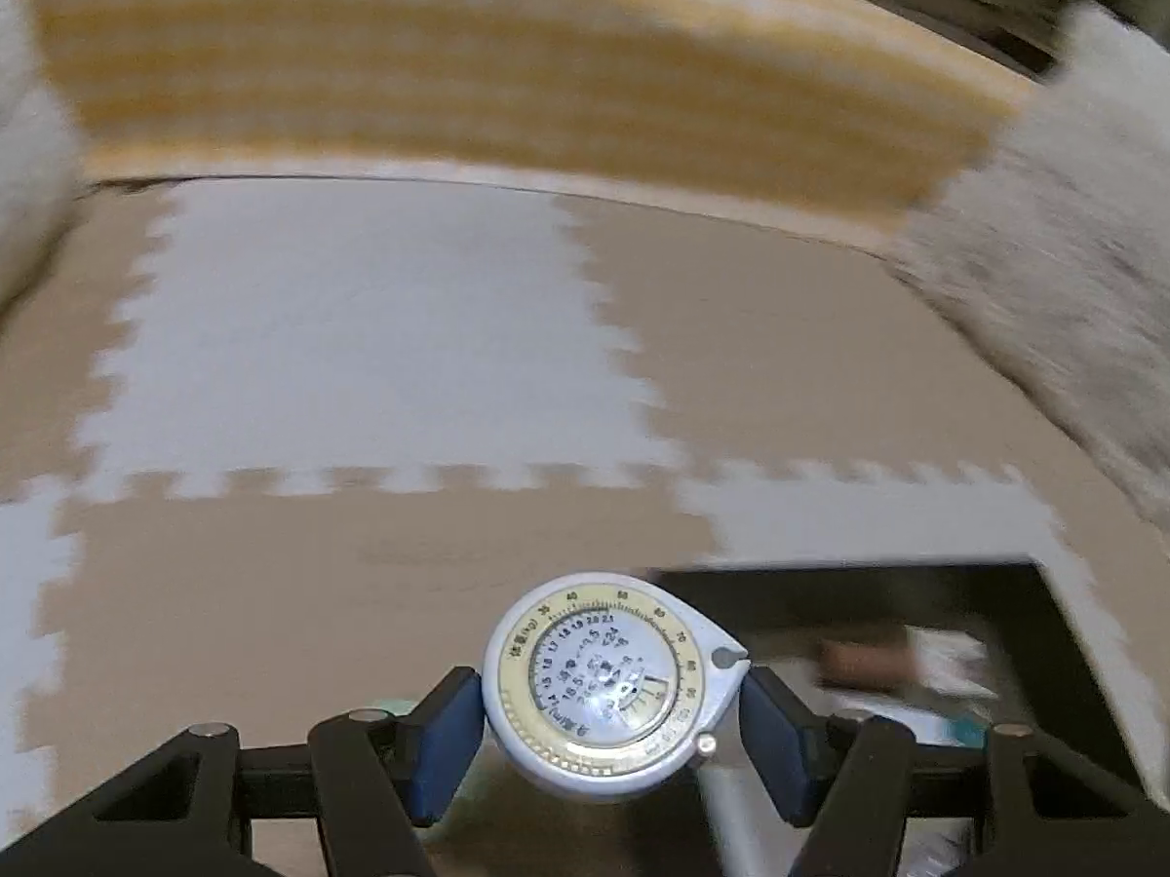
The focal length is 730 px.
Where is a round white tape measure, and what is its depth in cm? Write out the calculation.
Location: (604, 694)
Opposite edges: (504, 616), (695, 754)
Apparent size = √((695 - 504)² + (754 - 616)²) = 236 px
Physical size ≈ 4.9 cm
Distance = focal length · physical size / apparent size = 730 · 4.9 / 236 = 15.2 cm
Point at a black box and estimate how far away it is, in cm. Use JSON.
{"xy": [1045, 649], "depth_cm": 28.0}
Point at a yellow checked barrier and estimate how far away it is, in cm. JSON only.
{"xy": [498, 67], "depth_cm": 41.7}
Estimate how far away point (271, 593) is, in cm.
25.5
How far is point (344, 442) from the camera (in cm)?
31.2
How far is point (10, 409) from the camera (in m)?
0.260
